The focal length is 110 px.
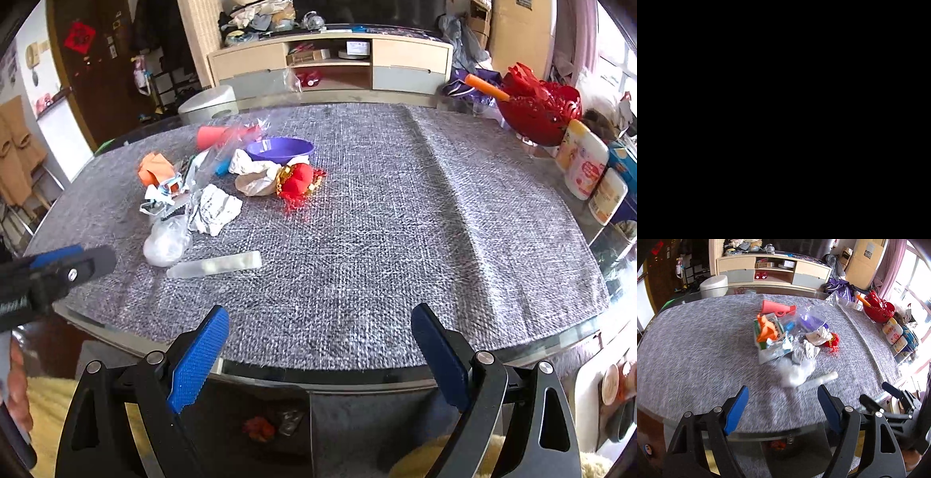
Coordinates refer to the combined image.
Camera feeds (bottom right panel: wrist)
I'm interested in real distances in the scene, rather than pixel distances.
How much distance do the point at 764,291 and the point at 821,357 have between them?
13.34 inches

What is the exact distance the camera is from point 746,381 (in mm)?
173

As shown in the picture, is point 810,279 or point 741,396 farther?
point 810,279

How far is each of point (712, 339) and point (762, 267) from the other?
138.9 cm

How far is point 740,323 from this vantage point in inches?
9.69

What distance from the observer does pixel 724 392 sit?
0.508 ft

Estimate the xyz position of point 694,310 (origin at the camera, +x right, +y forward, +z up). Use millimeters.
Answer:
(-288, 256, 150)

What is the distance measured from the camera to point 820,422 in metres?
0.154

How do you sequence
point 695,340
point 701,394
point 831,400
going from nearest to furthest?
point 831,400, point 701,394, point 695,340

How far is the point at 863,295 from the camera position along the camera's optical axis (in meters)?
1.194

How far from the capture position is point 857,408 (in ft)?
0.568

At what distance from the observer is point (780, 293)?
1.287 ft

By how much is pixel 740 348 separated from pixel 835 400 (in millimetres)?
188

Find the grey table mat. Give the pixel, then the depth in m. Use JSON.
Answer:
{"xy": [692, 352], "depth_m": 0.179}

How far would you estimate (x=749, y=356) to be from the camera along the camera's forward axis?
0.201m

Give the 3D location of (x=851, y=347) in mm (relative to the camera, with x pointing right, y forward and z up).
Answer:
(184, 270, 28)

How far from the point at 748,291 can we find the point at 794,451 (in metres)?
0.698

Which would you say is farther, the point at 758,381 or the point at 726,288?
the point at 726,288
